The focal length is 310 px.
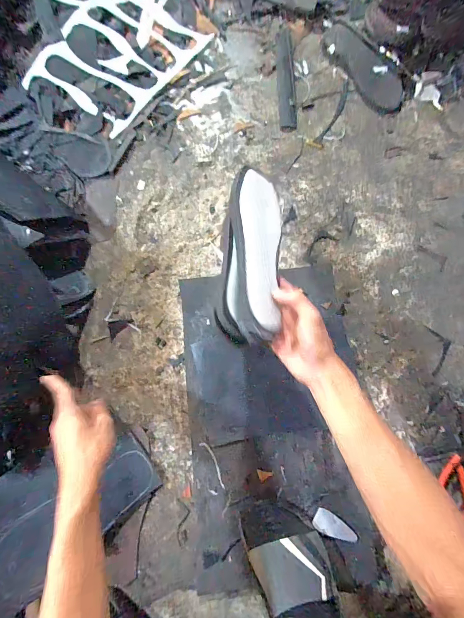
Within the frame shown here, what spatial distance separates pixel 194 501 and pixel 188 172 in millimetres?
621

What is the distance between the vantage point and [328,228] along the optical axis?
612 millimetres

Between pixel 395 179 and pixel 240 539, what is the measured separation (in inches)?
28.22

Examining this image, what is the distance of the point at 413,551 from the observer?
30.1cm

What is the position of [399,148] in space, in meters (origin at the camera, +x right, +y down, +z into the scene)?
(0.350, -0.336, 0.643)

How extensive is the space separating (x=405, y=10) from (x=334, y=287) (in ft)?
1.963

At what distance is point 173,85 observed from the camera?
0.672 meters

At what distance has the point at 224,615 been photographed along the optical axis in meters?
0.470

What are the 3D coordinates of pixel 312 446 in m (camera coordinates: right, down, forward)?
(0.137, 0.234, 0.522)

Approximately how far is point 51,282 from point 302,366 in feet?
1.555

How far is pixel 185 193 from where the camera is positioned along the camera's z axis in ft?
2.090

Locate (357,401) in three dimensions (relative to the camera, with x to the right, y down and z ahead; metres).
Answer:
(0.143, 0.106, 0.350)

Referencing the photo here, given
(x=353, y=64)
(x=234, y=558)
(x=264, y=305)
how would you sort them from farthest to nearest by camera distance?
(x=353, y=64)
(x=234, y=558)
(x=264, y=305)

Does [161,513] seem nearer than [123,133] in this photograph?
Yes

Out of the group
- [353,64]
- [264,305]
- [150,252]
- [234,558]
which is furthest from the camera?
[353,64]

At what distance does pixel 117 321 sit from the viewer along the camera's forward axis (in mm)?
583

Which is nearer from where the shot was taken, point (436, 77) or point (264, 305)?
point (264, 305)

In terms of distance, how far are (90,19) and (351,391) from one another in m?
0.900

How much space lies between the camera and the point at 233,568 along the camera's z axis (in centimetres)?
47.9

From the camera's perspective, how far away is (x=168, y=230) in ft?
2.050

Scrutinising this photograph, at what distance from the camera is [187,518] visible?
19.79 inches

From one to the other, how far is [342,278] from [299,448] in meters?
0.319

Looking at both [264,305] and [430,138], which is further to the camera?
[430,138]
